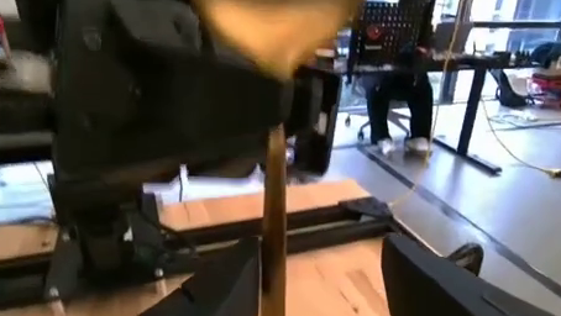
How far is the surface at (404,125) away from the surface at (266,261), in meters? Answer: 3.625 meters
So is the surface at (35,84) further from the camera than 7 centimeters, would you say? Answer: yep
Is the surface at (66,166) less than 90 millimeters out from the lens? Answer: nope
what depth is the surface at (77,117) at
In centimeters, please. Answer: 12.1 centimeters
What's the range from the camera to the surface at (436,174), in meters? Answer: 2.950 meters
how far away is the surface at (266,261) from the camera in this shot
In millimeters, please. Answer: 98 millimeters
